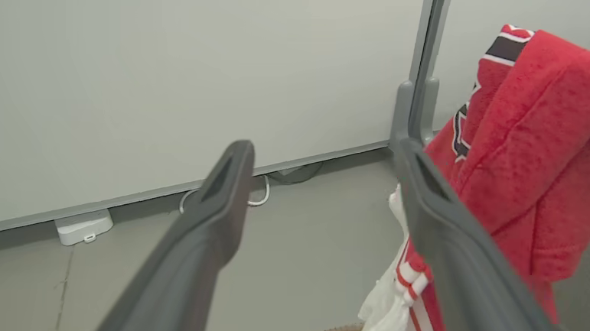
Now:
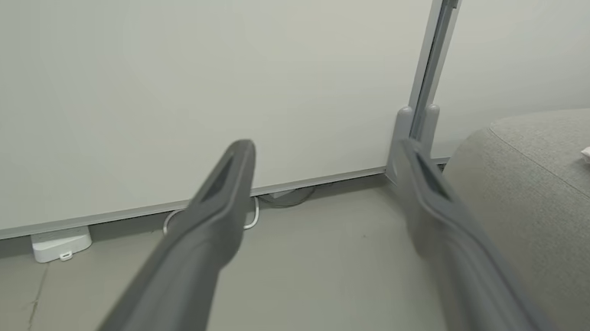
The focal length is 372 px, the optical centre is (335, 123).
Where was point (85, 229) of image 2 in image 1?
[105, 212]
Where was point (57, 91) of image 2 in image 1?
[71, 80]
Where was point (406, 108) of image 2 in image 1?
[407, 83]
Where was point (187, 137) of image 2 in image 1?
[197, 120]
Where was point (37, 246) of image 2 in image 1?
[62, 230]
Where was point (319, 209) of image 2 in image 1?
[326, 183]
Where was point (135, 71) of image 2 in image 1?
[144, 58]
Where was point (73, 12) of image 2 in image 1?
[82, 3]
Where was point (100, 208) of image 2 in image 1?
[116, 191]
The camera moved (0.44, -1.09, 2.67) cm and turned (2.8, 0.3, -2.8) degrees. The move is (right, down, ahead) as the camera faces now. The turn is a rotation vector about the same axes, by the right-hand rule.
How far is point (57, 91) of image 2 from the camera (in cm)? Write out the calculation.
Same point in image 1: (71, 80)
Lens distortion: too large to triangulate
Estimated depth ≈ 55.0 cm
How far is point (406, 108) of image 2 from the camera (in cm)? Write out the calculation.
Same point in image 1: (407, 83)
Lens distortion: small
Corrected for the turn = (407, 83) rotated by (-2.8, -0.3, 2.8) degrees = (406, 105)
Parallax in y = 105 − 108 = -3 px, too small to triangulate
Estimated depth ≈ 86.2 cm
